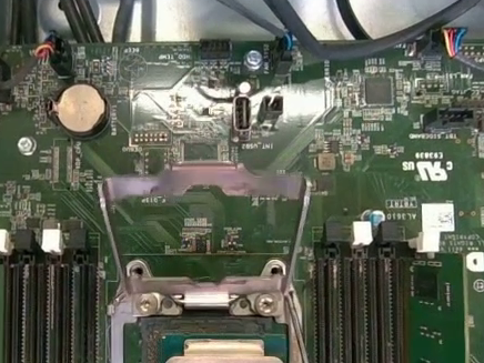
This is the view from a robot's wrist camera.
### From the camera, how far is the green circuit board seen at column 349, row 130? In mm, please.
181 mm

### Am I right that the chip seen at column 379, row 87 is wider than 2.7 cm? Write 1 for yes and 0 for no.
0

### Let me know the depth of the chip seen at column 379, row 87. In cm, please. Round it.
18 cm

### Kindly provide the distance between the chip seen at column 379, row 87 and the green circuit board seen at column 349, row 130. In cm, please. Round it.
2 cm

